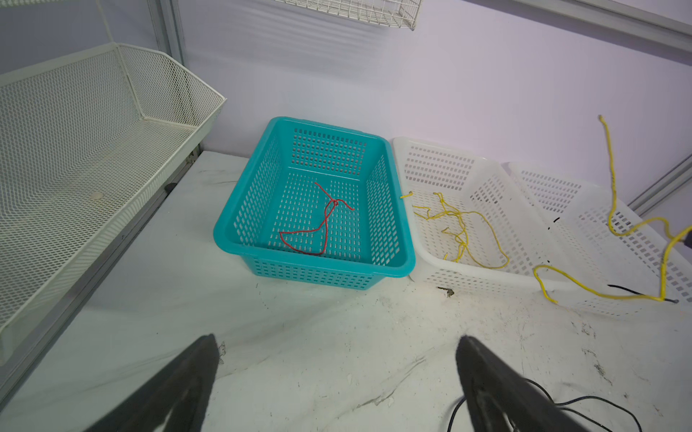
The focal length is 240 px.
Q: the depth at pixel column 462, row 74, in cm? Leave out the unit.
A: 48.9
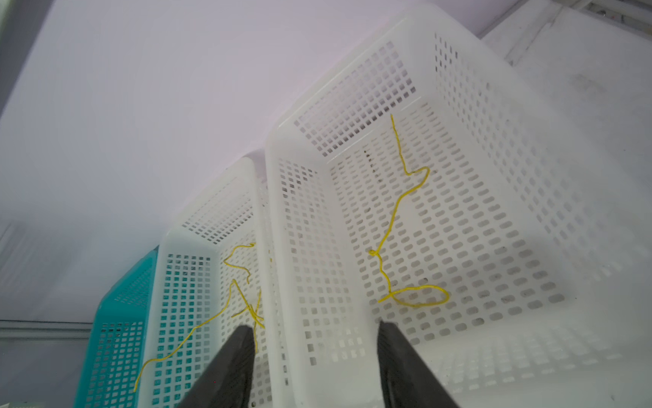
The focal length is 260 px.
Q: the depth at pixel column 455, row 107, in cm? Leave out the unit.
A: 30.2
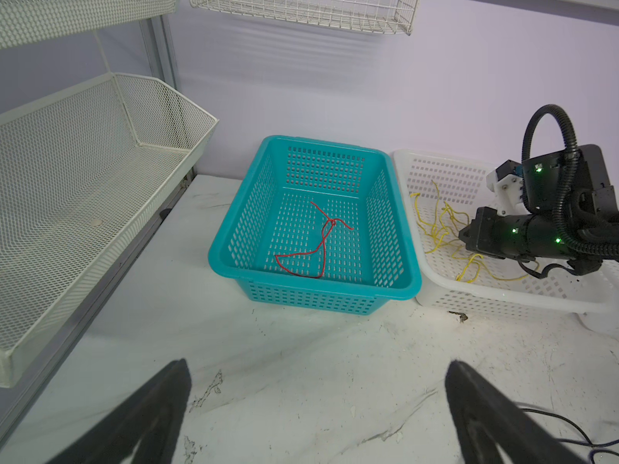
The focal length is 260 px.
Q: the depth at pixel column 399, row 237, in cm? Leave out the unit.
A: 37.6
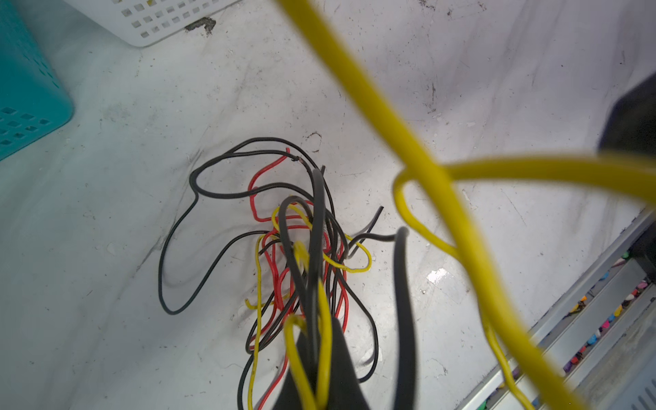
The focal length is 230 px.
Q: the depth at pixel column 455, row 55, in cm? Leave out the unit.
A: 26.3
